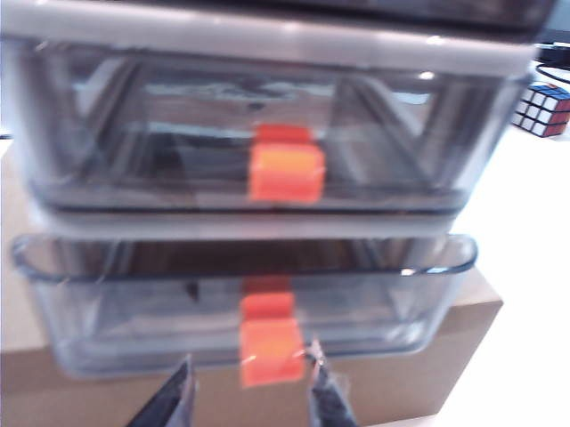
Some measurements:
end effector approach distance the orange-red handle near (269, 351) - 1.5 centimetres
